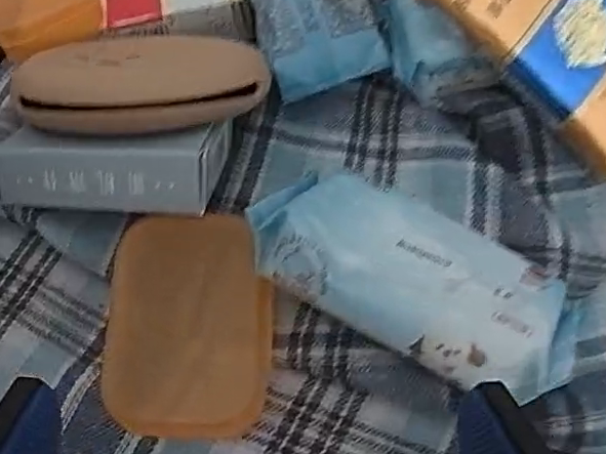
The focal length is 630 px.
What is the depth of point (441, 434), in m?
0.155
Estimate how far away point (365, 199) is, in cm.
17.0
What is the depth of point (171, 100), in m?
0.162
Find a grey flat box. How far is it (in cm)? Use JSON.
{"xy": [109, 172], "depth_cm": 16.7}
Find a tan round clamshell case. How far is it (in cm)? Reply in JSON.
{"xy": [145, 83], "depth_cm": 16.0}
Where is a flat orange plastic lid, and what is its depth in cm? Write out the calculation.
Location: (184, 330)
Endpoints: (106, 318), (274, 333)
Size in pixels = √((274 - 106)² + (333 - 318)²) = 169 px
Actual size ≈ 4.3 cm
Distance from the camera = focal length · actual size / size in pixels = 630 · 4.3 / 169 = 16.0 cm
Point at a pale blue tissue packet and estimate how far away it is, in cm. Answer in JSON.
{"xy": [411, 283], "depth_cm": 14.5}
